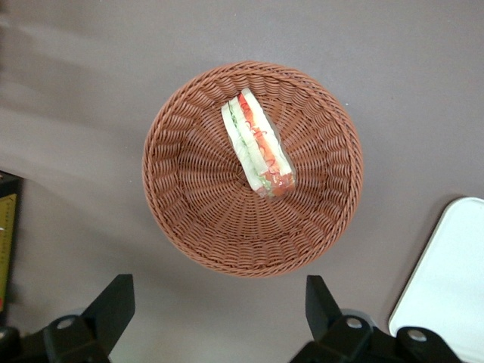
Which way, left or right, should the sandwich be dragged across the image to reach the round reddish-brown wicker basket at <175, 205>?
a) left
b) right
a)
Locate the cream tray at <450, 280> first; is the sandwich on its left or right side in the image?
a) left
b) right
a)
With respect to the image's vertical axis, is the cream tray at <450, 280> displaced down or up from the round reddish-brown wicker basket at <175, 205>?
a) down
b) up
a)
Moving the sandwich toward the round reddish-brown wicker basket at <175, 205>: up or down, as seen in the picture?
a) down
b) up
a)
